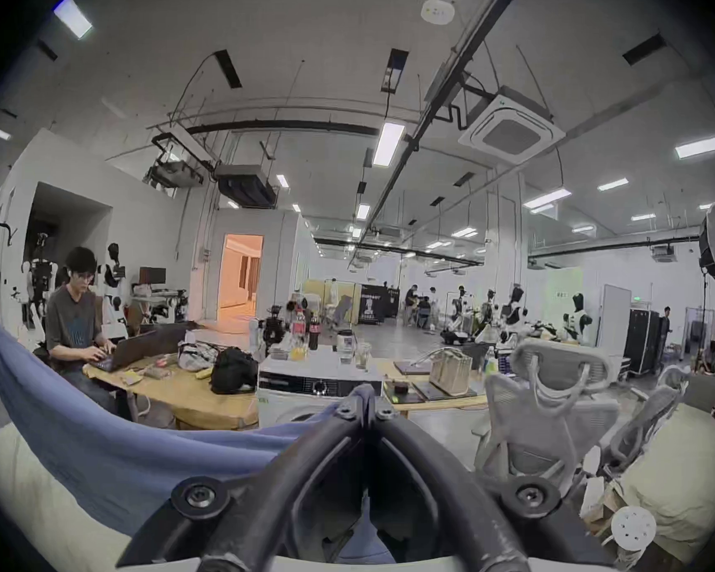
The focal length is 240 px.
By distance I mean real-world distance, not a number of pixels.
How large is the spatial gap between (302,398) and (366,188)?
7.510m

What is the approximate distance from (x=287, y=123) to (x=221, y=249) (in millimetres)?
3766

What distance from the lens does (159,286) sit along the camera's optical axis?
420.5 centimetres

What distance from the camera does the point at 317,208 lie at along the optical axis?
8.304 metres

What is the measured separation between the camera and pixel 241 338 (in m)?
4.081

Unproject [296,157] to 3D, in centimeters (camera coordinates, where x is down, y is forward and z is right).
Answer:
(-369.2, 605.9, -177.2)

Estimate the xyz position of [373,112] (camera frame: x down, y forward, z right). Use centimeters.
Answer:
(-279.6, 316.8, 23.7)

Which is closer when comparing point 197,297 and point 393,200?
point 197,297

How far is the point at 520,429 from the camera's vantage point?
1.946ft

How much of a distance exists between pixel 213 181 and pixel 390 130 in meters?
4.765

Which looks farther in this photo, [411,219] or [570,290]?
[411,219]

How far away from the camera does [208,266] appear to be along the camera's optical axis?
5.339m

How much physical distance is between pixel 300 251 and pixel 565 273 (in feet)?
20.566

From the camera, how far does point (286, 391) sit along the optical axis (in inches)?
38.64

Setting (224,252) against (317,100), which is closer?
(317,100)

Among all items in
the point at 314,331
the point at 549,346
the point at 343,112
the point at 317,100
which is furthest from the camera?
the point at 343,112

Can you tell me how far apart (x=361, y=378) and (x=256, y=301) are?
5.239 metres

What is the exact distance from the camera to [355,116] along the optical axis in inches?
138.93

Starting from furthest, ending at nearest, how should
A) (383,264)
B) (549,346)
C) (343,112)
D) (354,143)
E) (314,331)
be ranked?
1. (383,264)
2. (354,143)
3. (343,112)
4. (314,331)
5. (549,346)

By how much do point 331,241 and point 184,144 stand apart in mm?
5420

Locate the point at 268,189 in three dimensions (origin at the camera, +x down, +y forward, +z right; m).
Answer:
(-2.354, 5.218, -2.147)

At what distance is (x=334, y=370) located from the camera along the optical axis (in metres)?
1.101

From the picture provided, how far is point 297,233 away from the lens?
5953 millimetres
